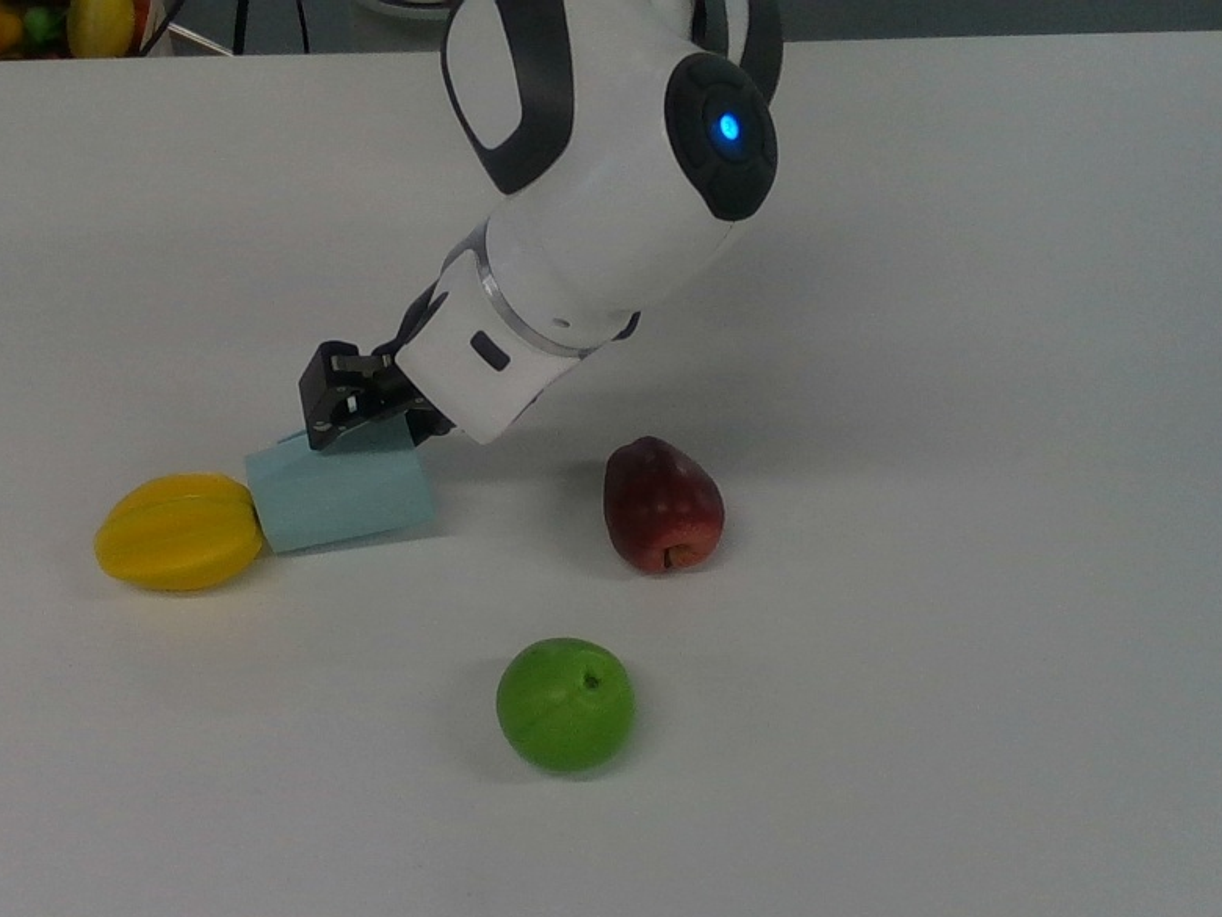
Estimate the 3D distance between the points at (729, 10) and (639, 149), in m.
0.138
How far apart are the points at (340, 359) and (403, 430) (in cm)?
13.6
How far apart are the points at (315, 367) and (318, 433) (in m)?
0.068
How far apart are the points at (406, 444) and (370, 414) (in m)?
0.092
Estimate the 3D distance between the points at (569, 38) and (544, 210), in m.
0.075
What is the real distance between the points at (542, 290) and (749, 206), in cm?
10.7
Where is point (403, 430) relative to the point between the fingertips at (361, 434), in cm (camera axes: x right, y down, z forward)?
2.5, -0.5, 1.6
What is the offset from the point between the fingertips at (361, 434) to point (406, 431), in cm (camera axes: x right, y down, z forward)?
2.7, -0.3, 1.4
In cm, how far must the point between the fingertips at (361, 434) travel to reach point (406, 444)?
3.1
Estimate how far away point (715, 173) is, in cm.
59.6
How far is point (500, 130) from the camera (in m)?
0.636
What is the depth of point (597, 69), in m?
0.612
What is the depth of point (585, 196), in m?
0.617
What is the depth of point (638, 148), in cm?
59.2
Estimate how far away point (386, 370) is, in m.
0.772
